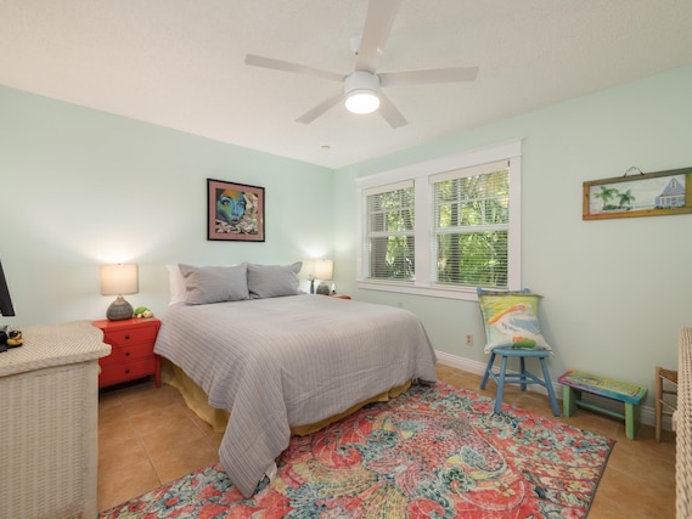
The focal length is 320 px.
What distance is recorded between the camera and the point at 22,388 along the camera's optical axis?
137 cm

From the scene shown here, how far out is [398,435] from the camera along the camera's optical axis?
2.10 metres

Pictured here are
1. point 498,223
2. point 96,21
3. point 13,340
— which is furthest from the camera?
point 498,223

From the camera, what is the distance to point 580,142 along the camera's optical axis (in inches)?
100

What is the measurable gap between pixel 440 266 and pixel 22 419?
3352 millimetres

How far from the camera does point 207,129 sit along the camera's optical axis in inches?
133

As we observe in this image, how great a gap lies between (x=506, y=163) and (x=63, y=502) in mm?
3733

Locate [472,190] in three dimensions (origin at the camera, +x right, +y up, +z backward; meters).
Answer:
(1.33, 0.72, -3.30)

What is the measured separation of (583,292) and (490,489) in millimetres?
1768

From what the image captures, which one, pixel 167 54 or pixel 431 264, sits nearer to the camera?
pixel 167 54

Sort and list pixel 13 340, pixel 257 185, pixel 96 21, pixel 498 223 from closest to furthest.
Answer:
1. pixel 13 340
2. pixel 96 21
3. pixel 498 223
4. pixel 257 185

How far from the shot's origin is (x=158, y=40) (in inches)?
78.5

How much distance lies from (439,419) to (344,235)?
2949mm

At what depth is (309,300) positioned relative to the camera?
3.31 meters

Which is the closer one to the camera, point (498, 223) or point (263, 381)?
point (263, 381)

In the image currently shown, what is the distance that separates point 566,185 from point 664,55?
3.17ft

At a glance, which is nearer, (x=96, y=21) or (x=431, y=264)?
(x=96, y=21)

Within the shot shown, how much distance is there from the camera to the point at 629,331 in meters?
2.33

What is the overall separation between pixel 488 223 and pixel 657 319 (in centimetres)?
149

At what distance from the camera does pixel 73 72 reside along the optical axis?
2.38 m

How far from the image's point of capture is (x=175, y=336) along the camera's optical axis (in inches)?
105

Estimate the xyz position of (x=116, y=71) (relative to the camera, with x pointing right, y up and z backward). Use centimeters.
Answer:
(-163, 134, -235)

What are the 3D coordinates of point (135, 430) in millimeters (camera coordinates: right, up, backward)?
(-1439, -1178, -2255)
